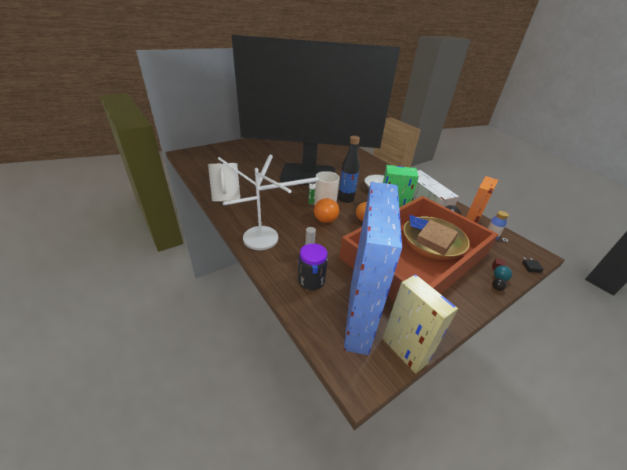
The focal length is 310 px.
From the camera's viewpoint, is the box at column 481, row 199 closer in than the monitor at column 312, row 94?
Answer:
Yes
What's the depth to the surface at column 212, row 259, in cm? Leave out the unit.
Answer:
184.9
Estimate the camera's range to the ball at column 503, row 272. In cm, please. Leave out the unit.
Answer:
81.7
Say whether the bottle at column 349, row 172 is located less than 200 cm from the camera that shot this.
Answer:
Yes
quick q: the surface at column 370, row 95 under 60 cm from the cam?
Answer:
No
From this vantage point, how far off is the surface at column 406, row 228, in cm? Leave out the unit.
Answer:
94.6
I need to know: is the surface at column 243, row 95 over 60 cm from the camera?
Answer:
Yes
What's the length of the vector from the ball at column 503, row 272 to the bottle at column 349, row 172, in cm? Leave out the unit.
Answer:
54.3
